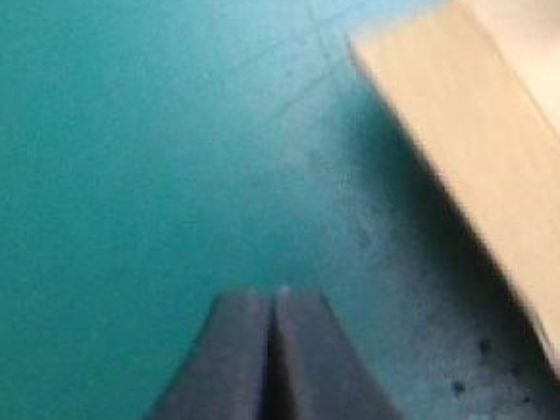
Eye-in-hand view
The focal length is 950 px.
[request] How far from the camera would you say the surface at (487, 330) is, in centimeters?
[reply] 27.3 cm from the camera.
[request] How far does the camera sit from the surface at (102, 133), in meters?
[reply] I'd estimate 0.276 m.
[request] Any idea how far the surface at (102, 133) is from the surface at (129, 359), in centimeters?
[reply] The distance is about 6.5 cm.
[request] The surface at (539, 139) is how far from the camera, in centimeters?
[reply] The camera is 25.8 cm from the surface at (539, 139).
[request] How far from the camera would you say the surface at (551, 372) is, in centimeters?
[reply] Its depth is about 27.3 cm.
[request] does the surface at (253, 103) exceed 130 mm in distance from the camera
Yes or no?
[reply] Yes
